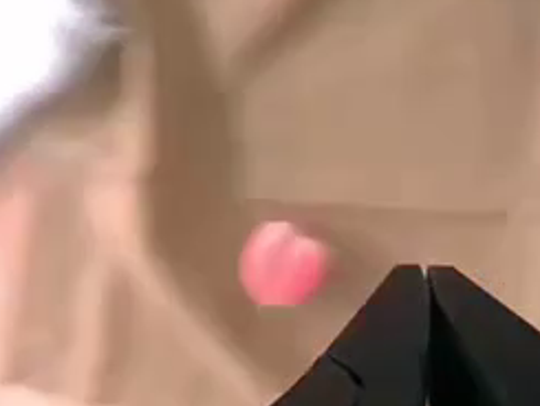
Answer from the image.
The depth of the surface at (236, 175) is 29.0 cm.
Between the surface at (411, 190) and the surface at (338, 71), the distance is 5.5 cm.
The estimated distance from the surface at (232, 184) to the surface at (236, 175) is 0.4 cm.
